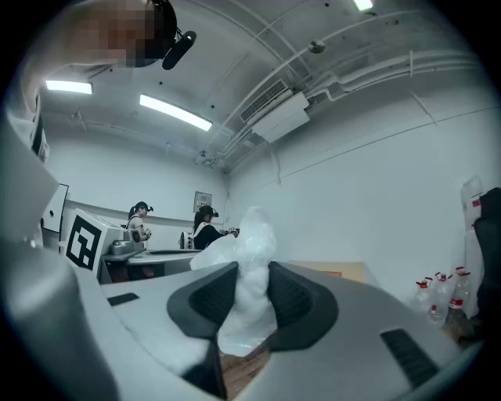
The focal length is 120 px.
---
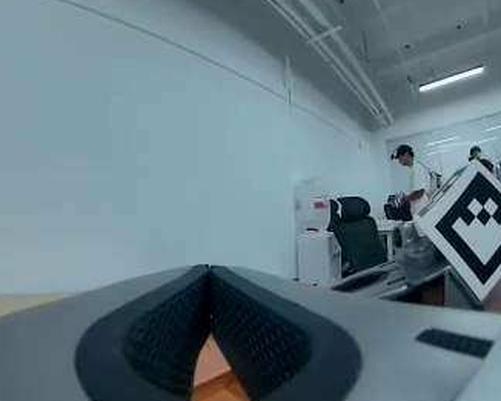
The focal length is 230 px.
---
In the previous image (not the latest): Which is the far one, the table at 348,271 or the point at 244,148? Farther: the point at 244,148
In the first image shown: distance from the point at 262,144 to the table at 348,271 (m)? Around 2.65 metres, point to point.
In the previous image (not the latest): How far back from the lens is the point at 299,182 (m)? The depth is 1.85 metres.
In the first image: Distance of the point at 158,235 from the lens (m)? I'd say 2.18 metres.
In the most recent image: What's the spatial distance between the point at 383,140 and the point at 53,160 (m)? Just about 6.35 metres.
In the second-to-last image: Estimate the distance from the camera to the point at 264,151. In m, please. Roughly 2.61 metres.
